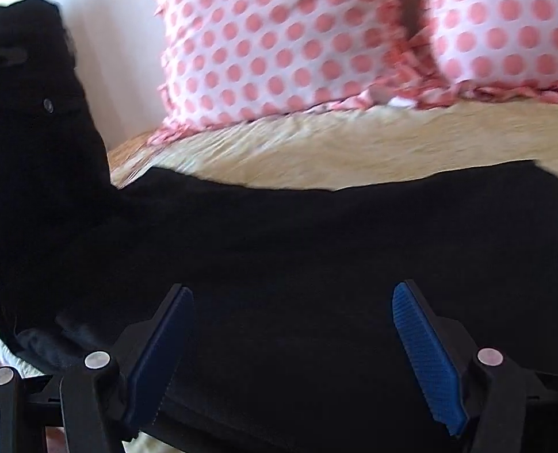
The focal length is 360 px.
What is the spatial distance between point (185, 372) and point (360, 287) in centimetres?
9.6

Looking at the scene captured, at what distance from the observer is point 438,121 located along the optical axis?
342 millimetres

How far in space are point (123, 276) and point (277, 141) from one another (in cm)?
25.9

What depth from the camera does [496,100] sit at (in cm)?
34.3

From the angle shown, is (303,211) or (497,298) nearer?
(497,298)

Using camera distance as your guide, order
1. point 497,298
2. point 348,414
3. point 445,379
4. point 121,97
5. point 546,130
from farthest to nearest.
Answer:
point 121,97
point 546,130
point 497,298
point 348,414
point 445,379

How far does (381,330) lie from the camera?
0.151 meters

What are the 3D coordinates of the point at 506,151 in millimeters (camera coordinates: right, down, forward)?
(193, -60, 251)

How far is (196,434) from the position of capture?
0.415 ft

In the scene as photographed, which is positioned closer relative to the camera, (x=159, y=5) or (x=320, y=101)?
(x=320, y=101)

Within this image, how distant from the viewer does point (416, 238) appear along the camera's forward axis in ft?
0.635

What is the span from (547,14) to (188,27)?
0.552 meters

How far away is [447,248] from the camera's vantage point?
17.9 cm

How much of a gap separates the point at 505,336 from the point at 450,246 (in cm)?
6.5

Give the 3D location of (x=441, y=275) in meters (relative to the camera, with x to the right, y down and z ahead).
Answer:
(0.082, 0.026, 0.166)

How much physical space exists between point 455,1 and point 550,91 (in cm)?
16.9

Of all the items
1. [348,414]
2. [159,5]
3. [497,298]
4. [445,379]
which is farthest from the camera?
[159,5]

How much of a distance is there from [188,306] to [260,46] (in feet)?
1.549

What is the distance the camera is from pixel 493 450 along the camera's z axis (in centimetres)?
4.5

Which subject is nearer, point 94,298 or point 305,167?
point 94,298

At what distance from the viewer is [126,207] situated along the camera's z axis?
1.047 feet

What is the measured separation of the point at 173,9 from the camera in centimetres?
53.7

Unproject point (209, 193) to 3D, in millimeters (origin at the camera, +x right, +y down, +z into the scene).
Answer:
(-61, -28, 302)
